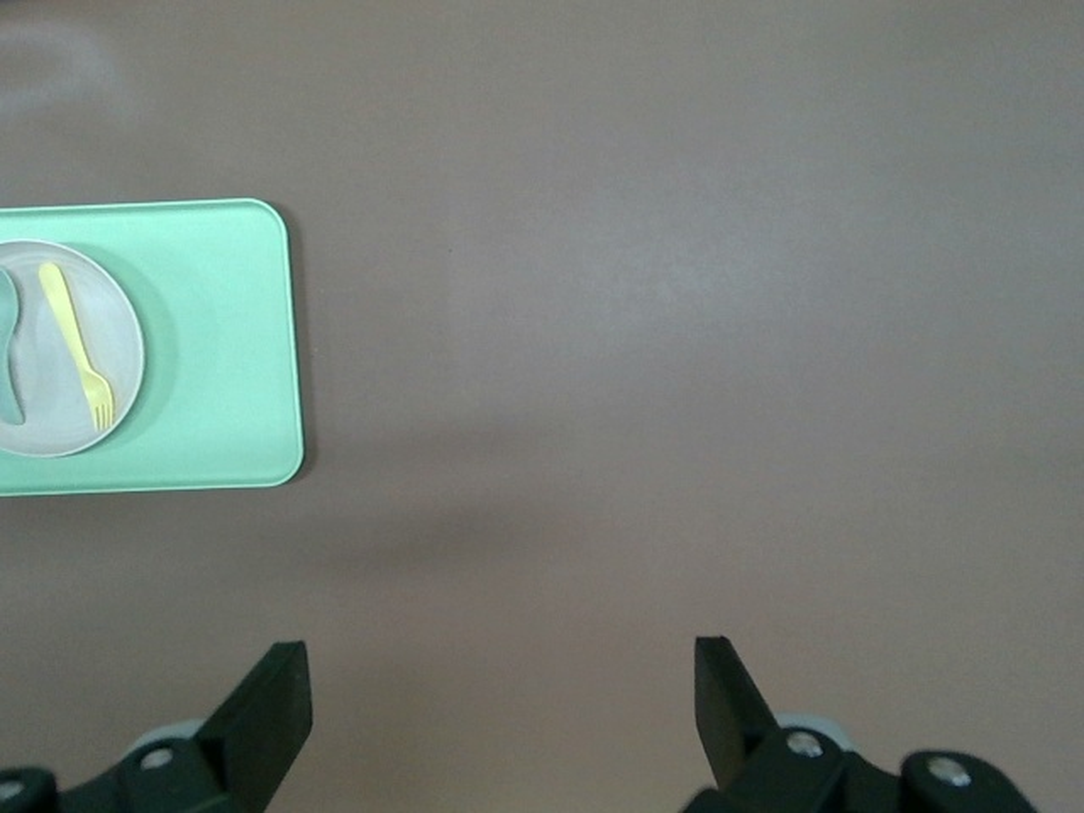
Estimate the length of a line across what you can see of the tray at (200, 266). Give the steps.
Actual size ≈ 26.7 cm
Edges: (142, 204), (152, 489)
Apparent size = √((152 - 142)² + (489 - 204)²) = 285 px
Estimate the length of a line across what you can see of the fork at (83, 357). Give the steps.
Actual size ≈ 15.7 cm
Edges: (48, 263), (109, 425)
Apparent size = √((109 - 48)² + (425 - 263)²) = 173 px
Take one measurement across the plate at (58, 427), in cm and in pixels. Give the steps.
Actual size ≈ 18.9 cm
Edges: (71, 249), (71, 453)
Apparent size = 453 - 249 = 204 px
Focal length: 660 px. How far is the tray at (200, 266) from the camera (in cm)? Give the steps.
Distance = focal length · actual size / apparent size = 660 · 26.7 / 285 = 61.8 cm
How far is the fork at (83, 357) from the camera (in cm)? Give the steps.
Distance = focal length · actual size / apparent size = 660 · 15.7 / 173 = 59.9 cm
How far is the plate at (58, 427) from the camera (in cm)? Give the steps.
Distance = focal length · actual size / apparent size = 660 · 18.9 / 204 = 61.1 cm
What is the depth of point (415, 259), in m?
0.60
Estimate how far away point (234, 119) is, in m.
0.59
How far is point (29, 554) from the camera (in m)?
0.64
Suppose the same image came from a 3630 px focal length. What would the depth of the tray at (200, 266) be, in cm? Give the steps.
Distance = focal length · actual size / apparent size = 3630 · 26.7 / 285 = 340.1 cm
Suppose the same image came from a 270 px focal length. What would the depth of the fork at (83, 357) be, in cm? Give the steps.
Distance = focal length · actual size / apparent size = 270 · 15.7 / 173 = 24.5 cm
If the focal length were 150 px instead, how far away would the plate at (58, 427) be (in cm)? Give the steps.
Distance = focal length · actual size / apparent size = 150 · 18.9 / 204 = 13.9 cm
